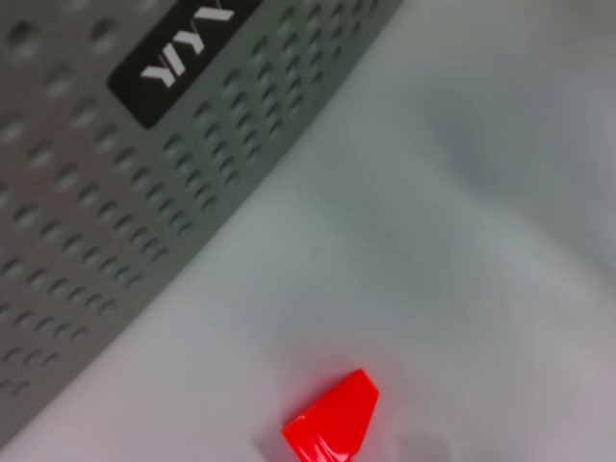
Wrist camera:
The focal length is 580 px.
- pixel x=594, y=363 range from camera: 19.2 cm
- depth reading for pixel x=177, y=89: 12.1 cm
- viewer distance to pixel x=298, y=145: 21.6 cm
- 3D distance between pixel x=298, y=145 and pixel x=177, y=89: 9.8 cm
